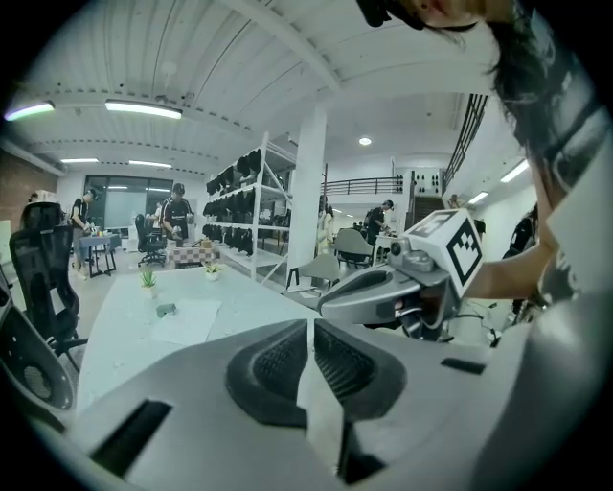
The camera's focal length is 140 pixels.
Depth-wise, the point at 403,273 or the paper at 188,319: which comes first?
the point at 403,273
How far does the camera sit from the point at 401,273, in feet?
0.5 feet
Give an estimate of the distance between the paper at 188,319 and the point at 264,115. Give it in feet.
9.7 feet
